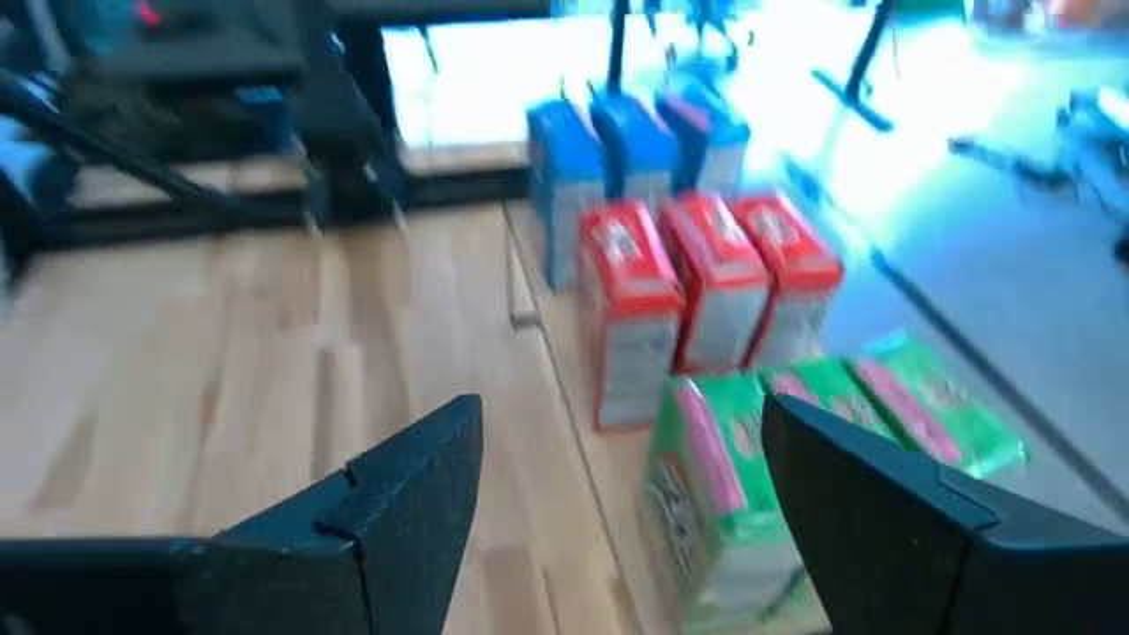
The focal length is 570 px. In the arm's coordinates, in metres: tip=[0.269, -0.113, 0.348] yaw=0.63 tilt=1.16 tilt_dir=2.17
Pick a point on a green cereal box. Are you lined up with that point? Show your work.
Green cereal box: pixel (946, 424)
Going straight down, the gripper lands: below the image
Error right in the image ≈ 0.148 m
Error up in the image ≈ 0.071 m
Image right, in the arm's axes = (cos(yaw), sin(yaw)) = (cos(0.63), sin(0.63)) = (0.808, 0.589)
Image up, in the arm's axes = (-sin(yaw), cos(yaw)) = (-0.589, 0.808)
Move = error right × image right + error up × image up = 0.148 × (0.808, 0.589) + 0.071 × (-0.589, 0.808) = (0.078, 0.145) m
Goal = tip + move = (0.269, -0.113) + (0.078, 0.145) = (0.347, 0.032) m
Length of the move = √(0.078² + 0.145²) = 0.165 m
Lined up (within 0.02 m)? 0.165 ≥ 0.02, so no
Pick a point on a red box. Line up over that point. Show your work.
Red box: pixel (805, 265)
Going straight down, the gripper lands: below the image
Error right in the image ≈ 0.116 m
Error up in the image ≈ 0.167 m
Image right, in the arm's axes = (cos(yaw), sin(yaw)) = (cos(0.63), sin(0.63)) = (0.808, 0.589)
Image up, in the arm's axes = (-sin(yaw), cos(yaw)) = (-0.589, 0.808)
Move = error right × image right + error up × image up = 0.116 × (0.808, 0.589) + 0.167 × (-0.589, 0.808) = (-0.005, 0.203) m
Goal = tip + move = (0.269, -0.113) + (-0.005, 0.203) = (0.264, 0.090) m
Length of the move = √((-0.005)² + 0.203²) = 0.203 m
Lined up to begin with (within 0.02 m)? 0.203 ≥ 0.02, so no
